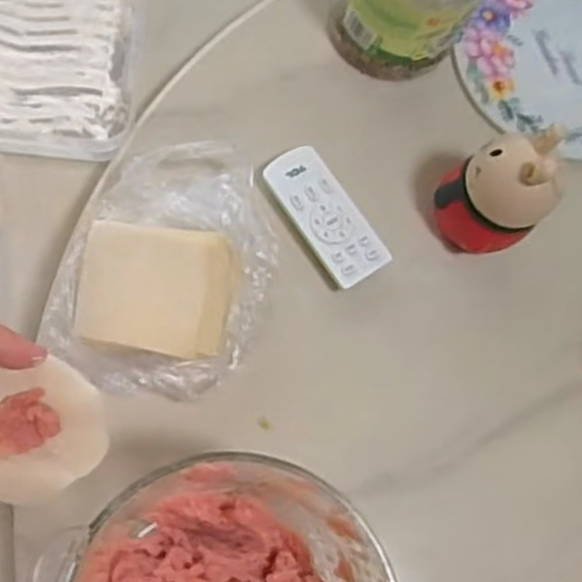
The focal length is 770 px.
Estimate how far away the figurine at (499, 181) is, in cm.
54.5
